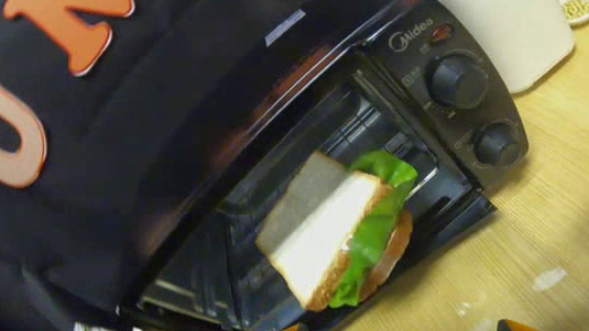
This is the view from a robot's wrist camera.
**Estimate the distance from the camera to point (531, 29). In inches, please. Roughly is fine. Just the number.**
10

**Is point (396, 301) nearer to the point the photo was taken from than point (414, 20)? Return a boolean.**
False

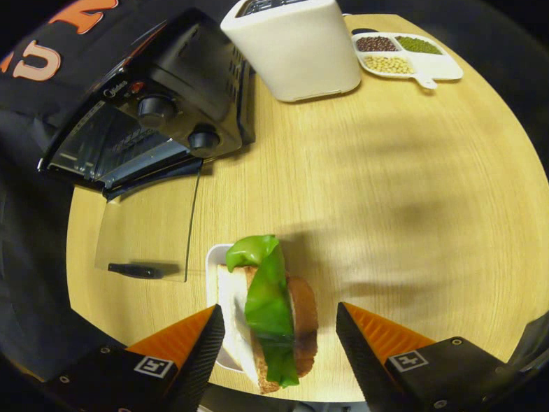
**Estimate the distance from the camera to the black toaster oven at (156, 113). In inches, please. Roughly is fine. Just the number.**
6

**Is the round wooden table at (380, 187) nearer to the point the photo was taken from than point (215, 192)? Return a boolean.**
True

